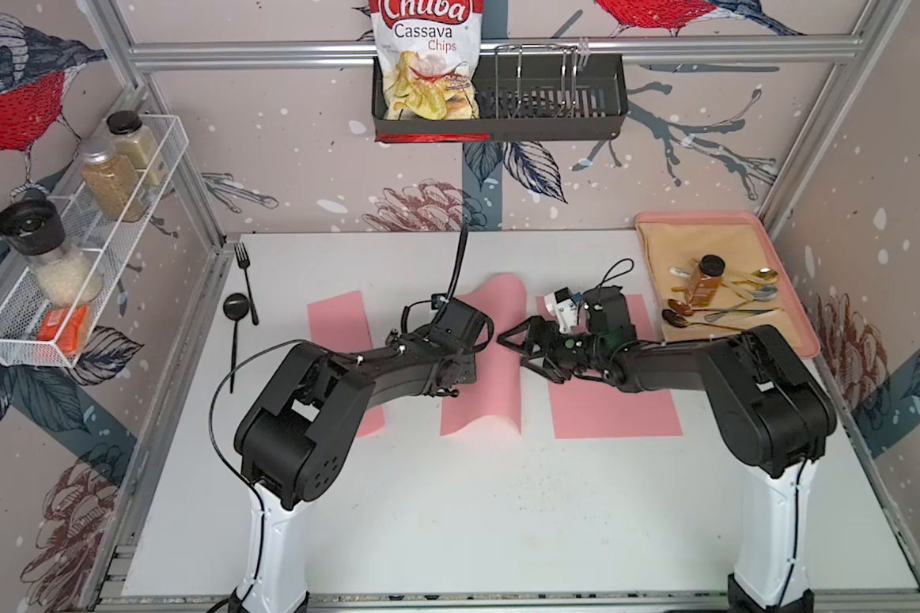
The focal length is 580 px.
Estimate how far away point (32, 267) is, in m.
0.689
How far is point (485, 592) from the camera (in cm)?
80.0
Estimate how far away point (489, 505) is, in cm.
87.4
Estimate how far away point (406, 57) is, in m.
0.852
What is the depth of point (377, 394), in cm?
56.4
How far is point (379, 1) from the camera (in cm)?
84.1
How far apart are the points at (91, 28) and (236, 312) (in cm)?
51.6
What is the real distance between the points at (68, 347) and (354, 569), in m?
0.485
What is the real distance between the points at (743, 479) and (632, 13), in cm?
73.3
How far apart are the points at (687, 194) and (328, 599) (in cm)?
100.7
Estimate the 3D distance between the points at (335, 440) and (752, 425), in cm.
39.2
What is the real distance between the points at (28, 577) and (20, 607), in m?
0.035
